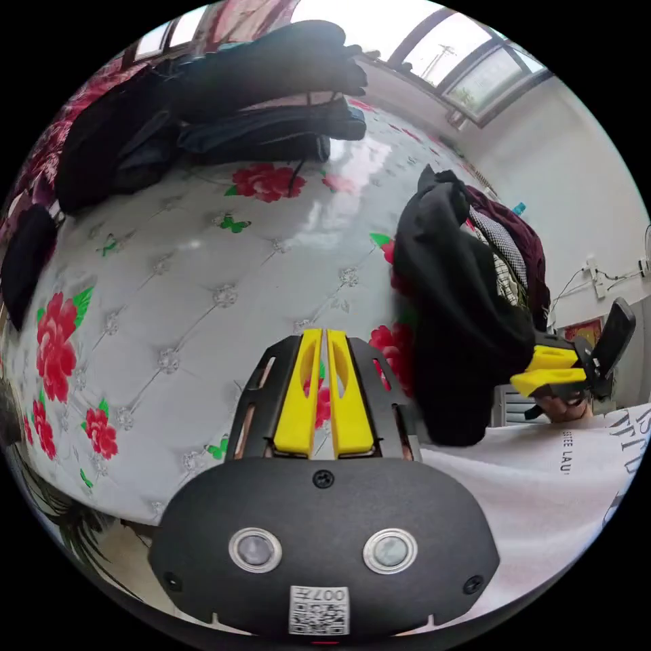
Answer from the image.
Distance from camera: which is greater, pixel [185, 367] or pixel [381, 336]?
(1) pixel [185, 367] (2) pixel [381, 336]
=> 2
How far from pixel [360, 184] is pixel [254, 209]?
(1) 279 mm (2) 60 mm (3) 28 mm (4) 129 mm
=> 1
How far away from the viewer does pixel [165, 323] sit?
(1) 537 mm (2) 331 mm (3) 204 mm (4) 872 mm
=> 3
depth from camera for pixel [254, 209]
(1) 129 mm (2) 284 mm (3) 191 mm (4) 87 mm
=> 2
Give me the depth of pixel [205, 357].
(1) 215 mm (2) 108 mm (3) 55 mm
=> 1
dist pixel [398, 296] to pixel [381, 336]?
(1) 160 mm (2) 91 mm (3) 281 mm
=> 2
Measure pixel [165, 323] to pixel [185, 367], straight line.
(1) 68 mm (2) 148 mm
=> 1
how far away is pixel [360, 184] from the camera in this shot
(1) 85 mm (2) 235 mm (3) 141 mm (4) 390 mm
=> 4
